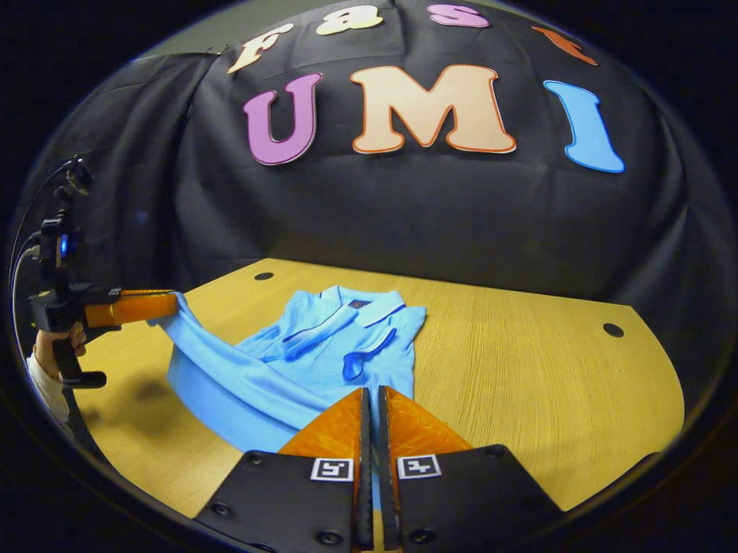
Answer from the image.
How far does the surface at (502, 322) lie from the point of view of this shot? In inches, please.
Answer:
15.2 inches
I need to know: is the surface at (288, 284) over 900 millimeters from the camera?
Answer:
no
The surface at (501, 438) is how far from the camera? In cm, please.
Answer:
17.1 centimeters
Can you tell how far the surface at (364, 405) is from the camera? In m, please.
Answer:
0.110 meters
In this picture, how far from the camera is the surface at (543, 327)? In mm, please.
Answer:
355 millimeters
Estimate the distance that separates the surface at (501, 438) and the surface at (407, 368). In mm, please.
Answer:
157 millimeters
